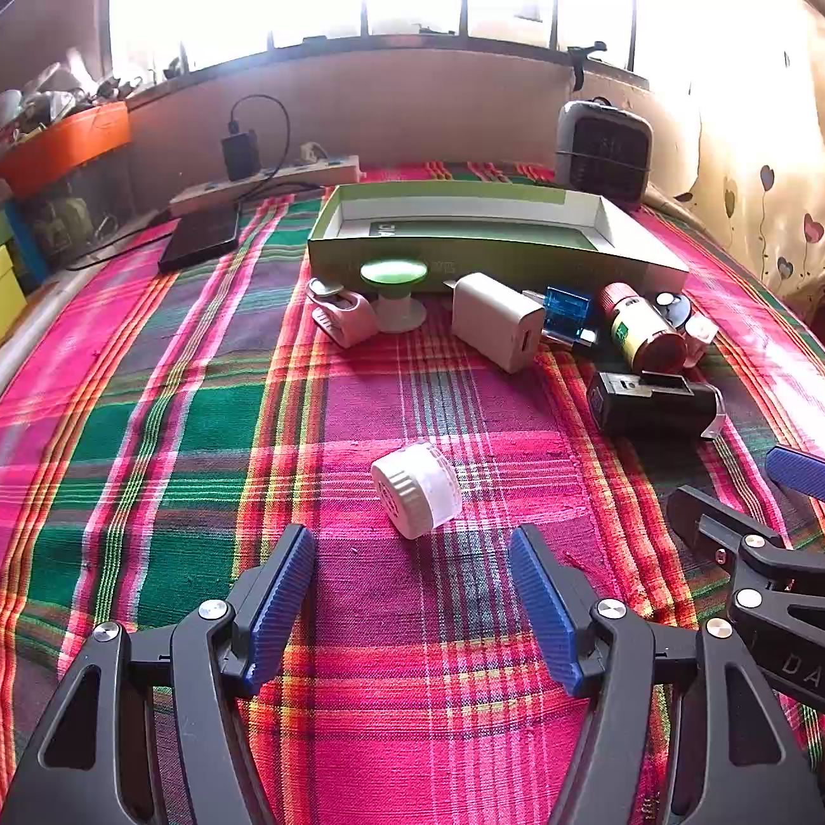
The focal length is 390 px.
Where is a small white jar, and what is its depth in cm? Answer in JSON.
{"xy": [417, 488], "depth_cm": 10.9}
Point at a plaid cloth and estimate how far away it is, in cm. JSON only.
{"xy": [169, 444], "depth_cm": 15.1}
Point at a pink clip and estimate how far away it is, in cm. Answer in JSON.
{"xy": [340, 311], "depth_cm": 17.4}
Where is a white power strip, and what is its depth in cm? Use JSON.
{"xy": [284, 173], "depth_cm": 39.0}
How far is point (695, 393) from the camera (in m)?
0.138
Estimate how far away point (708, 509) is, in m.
0.103
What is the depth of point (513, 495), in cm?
13.6
